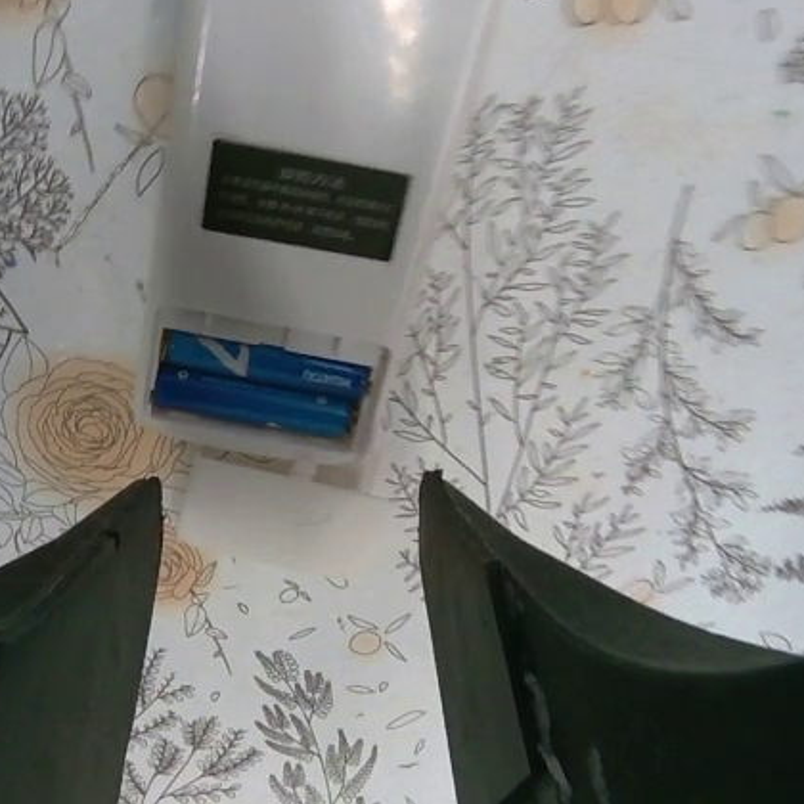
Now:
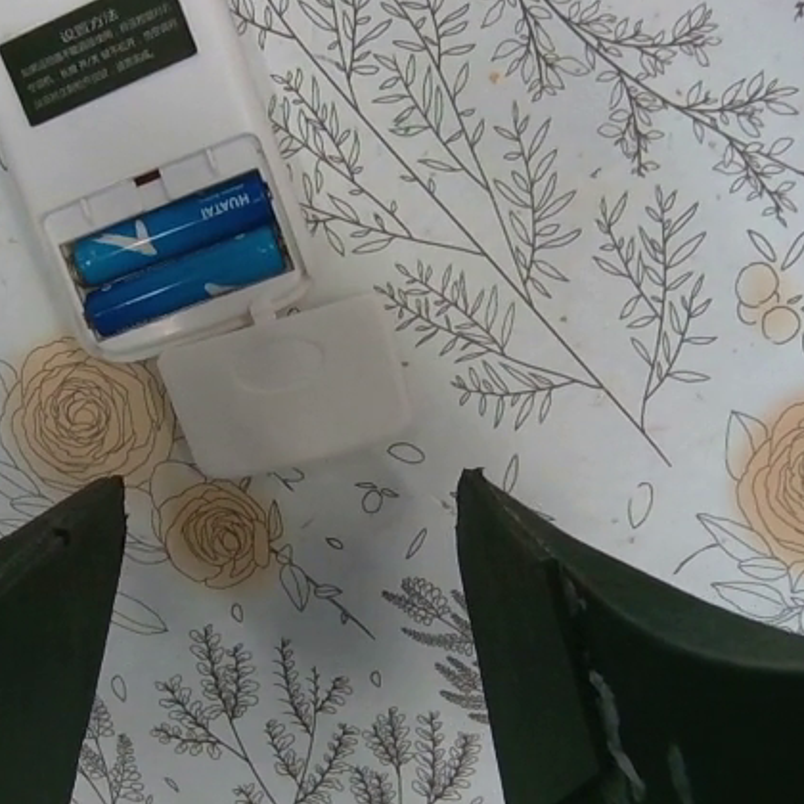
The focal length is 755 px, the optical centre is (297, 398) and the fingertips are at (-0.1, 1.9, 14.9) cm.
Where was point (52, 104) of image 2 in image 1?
[234, 221]
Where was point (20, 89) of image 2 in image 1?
[212, 189]
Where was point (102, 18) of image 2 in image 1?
[328, 179]
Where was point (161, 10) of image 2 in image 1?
[383, 208]
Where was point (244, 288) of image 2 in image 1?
[299, 436]
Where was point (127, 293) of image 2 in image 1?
[198, 389]
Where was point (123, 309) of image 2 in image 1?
[187, 397]
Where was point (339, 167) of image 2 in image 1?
[428, 367]
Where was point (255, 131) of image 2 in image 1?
[391, 346]
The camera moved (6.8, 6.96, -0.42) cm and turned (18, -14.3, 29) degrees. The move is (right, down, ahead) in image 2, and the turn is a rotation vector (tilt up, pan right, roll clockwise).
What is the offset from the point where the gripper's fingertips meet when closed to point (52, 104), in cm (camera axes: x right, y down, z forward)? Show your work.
Same point in image 1: (234, 221)
Lens distortion: small
Without the rotation = (234, 221) rotated by (-18, 14.3, -29) degrees = (399, 457)
Parallax in y = 457 - 104 = 353 px
Pixels from centre = 457 - 398 = 59 px
Depth = (focal length × move down - pixels from centre × move ahead) / parallax = (755 × 6.96 - 59 × (-0.42)) / 353 = (5254.8 - (-24.78)) / 353 = 5279.58 / 353 = 15.0 cm
Right of the camera = (x - centre x) × depth / focal length = (52 - 297) × 15.0 / 755 = -4.9 cm
Down from the camera = (y - centre y) × depth / focal length = (104 - 398) × 15.0 / 755 = -5.8 cm
From the fingertips = (right, down, depth) - fingertips = (-4.9, -5.8, 15.0) - (-0.1, 1.9, 14.9) = (-4.8, -7.7, 0.1) cm
Between the fingers? no
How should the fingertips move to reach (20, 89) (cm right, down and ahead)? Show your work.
Same point in image 1: (212, 189)
Lens distortion: small
Without the rotation = (212, 189) rotated by (-18, 14.3, -29) degrees = (365, 441)
Parallax in y = 441 - 89 = 352 px
Pixels from centre = 441 - 398 = 43 px
Depth = (focal length × move down - pixels from centre × move ahead) / parallax = (755 × 6.96 - 43 × (-0.42)) / 352 = (5254.8 - (-18.06)) / 352 = 5272.86 / 352 = 15.0 cm
Right of the camera = (x - centre x) × depth / focal length = (20 - 297) × 15.0 / 755 = -5.5 cm
Down from the camera = (y - centre y) × depth / focal length = (89 - 398) × 15.0 / 755 = -6.1 cm
From the fingertips = (right, down, depth) - fingertips = (-5.5, -6.1, 15.0) - (-0.1, 1.9, 14.9) = (-5.4, -8.0, 0.1) cm
Between the fingers? no
